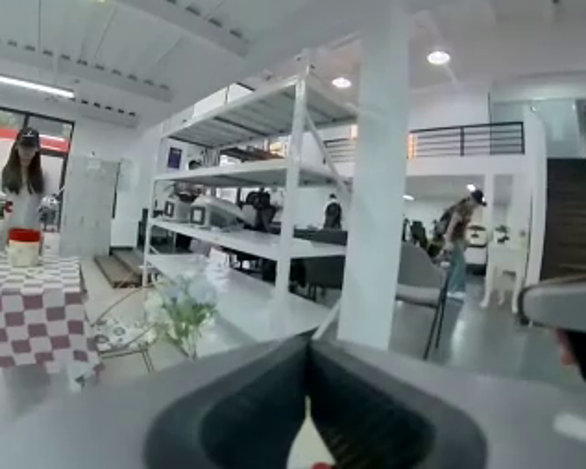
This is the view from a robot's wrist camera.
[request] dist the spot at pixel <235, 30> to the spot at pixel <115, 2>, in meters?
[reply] 1.12 meters
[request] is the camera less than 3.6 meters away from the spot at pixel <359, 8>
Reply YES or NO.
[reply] YES
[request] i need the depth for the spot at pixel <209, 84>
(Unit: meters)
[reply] 2.99 meters
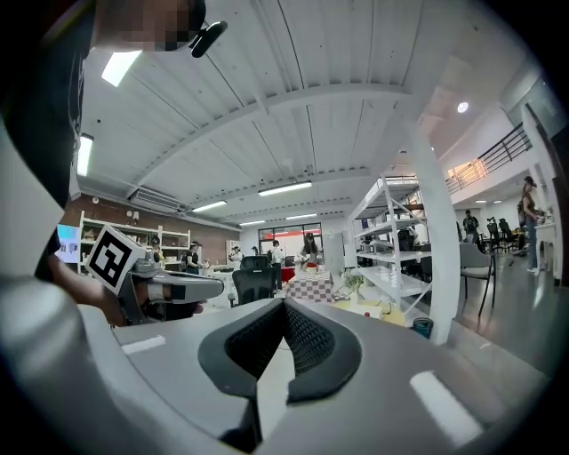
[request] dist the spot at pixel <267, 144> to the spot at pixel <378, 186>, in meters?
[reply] 6.36 meters
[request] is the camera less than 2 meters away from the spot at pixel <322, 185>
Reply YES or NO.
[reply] NO
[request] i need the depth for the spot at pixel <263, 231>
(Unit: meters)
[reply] 5.34 meters
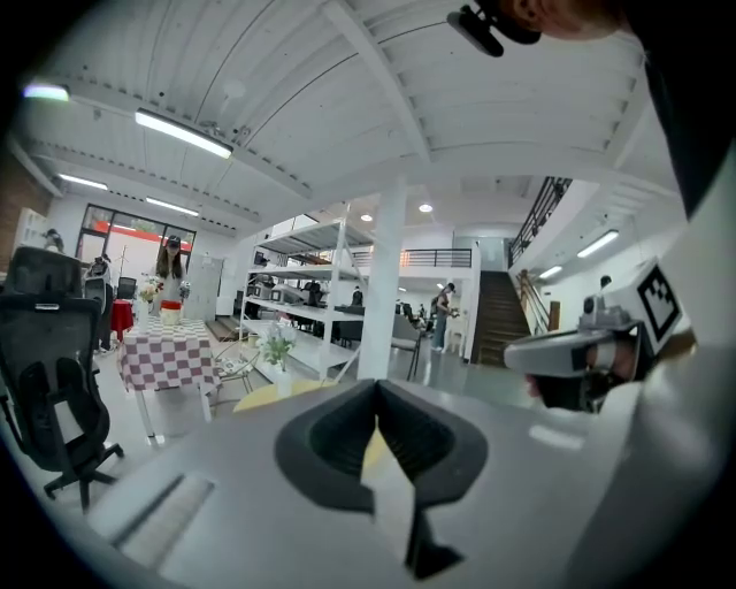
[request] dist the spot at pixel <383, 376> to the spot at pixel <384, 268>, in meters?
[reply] 1.11 meters
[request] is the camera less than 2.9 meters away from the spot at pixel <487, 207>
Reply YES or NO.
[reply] NO
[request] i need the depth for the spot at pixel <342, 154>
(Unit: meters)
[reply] 1.78 meters
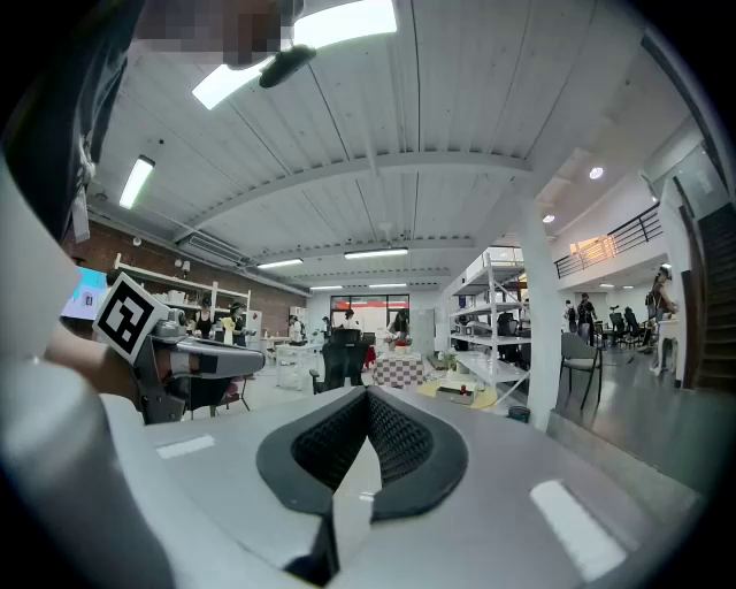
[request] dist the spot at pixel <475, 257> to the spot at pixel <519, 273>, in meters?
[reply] 1.53 meters
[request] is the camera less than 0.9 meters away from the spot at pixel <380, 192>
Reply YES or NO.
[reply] NO
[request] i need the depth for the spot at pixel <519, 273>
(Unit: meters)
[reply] 1.85 meters
